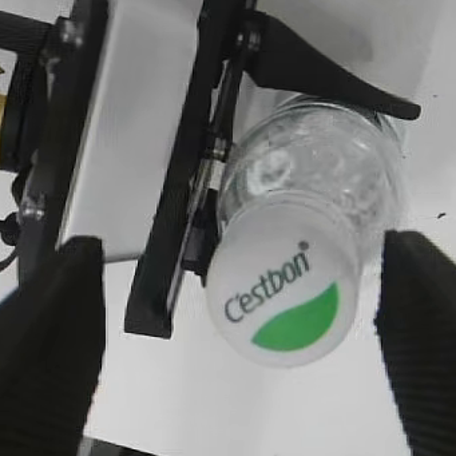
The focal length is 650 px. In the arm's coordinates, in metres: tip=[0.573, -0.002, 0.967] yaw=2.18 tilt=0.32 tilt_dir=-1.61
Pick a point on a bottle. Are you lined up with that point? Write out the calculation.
Bottle: at (308, 198)
Spot straight below the gripper: (255, 261)
Error right in the image ≈ 0.008 m
Error up in the image ≈ 0.009 m
Image right, in the arm's axes = (cos(yaw), sin(yaw)) = (cos(2.18), sin(2.18)) = (-0.572, 0.820)
Image up, in the arm's axes = (-sin(yaw), cos(yaw)) = (-0.820, -0.572)
Move = error right × image right + error up × image up = 0.008 × (-0.572, 0.820) + 0.009 × (-0.820, -0.572) = (-0.012, 0.001) m
Goal = tip + move = (0.573, -0.002) + (-0.012, 0.001) = (0.561, -0.001) m
Length of the move = √((-0.012)² + 0.001²) = 0.012 m
Lined up (within 0.02 m)? 0.012 < 0.02, so yes
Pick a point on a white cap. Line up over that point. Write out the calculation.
White cap: at (284, 269)
Spot straight below the gripper: (255, 261)
Error right in the image ≈ 0.005 m
Error up in the image ≈ -0.001 m
Image right, in the arm's axes = (cos(yaw), sin(yaw)) = (cos(2.18), sin(2.18)) = (-0.572, 0.820)
Image up, in the arm's axes = (-sin(yaw), cos(yaw)) = (-0.820, -0.572)
Move = error right × image right + error up × image up = 0.005 × (-0.572, 0.820) + (-0.001) × (-0.820, -0.572) = (-0.002, 0.005) m
Goal = tip + move = (0.573, -0.002) + (-0.002, 0.005) = (0.571, 0.003) m
Length of the move = √((-0.002)² + 0.005²) = 0.005 m
Lined up before moving (within 0.02 m)? 0.005 < 0.02, so yes
